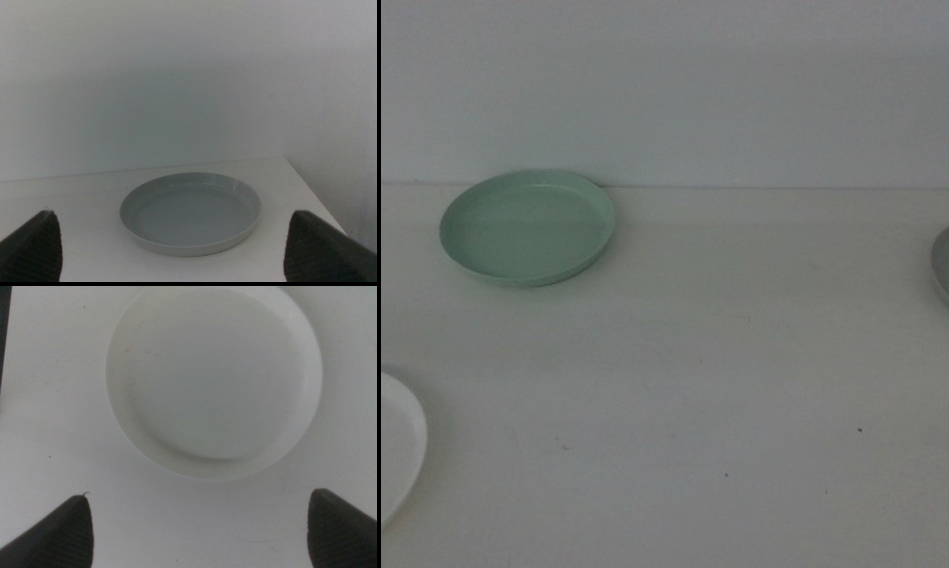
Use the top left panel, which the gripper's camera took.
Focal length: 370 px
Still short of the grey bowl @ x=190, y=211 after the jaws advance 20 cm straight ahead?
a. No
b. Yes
b

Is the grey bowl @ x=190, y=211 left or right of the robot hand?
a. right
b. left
a

